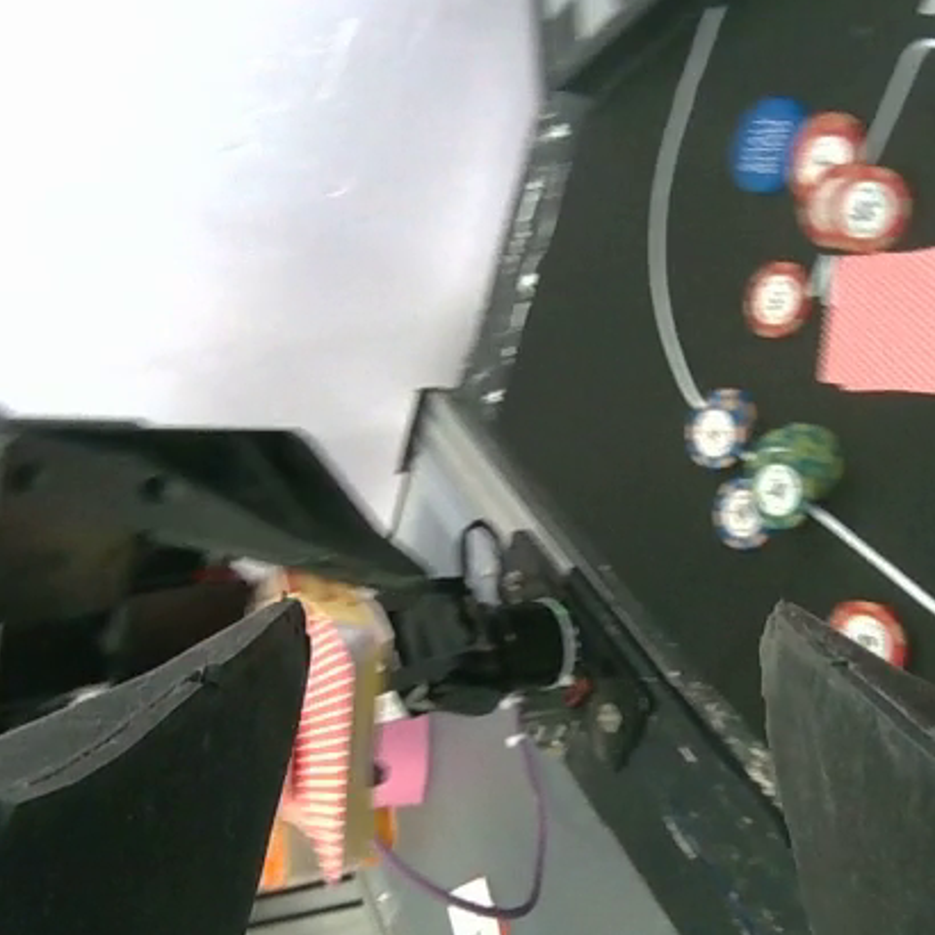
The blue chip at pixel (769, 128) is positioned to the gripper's right.
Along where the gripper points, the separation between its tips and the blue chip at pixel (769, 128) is 15.0 in.
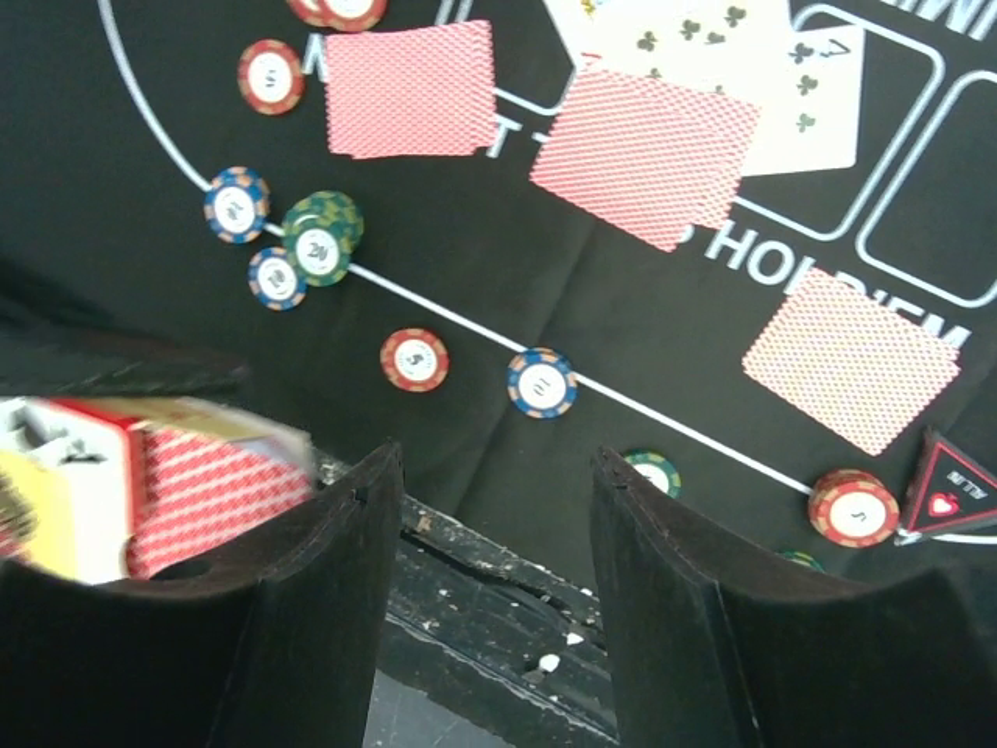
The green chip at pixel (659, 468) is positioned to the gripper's right.
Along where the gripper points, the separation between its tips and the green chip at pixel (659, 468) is 4.4 in.
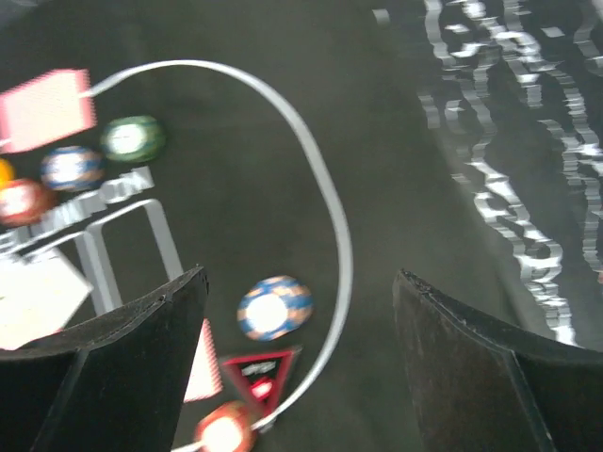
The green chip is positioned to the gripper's left.
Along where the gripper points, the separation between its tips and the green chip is 7.4 in.
